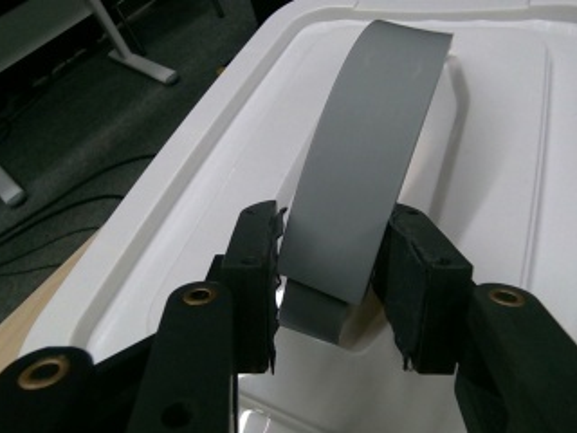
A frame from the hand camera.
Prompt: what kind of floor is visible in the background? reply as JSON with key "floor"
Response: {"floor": "dark carpet"}

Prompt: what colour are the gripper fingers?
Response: The gripper fingers are black.

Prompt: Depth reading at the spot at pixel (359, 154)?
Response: 0.10 metres

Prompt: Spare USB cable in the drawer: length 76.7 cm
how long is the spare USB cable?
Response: 76.7 cm

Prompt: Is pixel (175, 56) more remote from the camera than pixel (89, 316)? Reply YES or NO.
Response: YES

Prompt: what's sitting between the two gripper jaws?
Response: a roll of tape

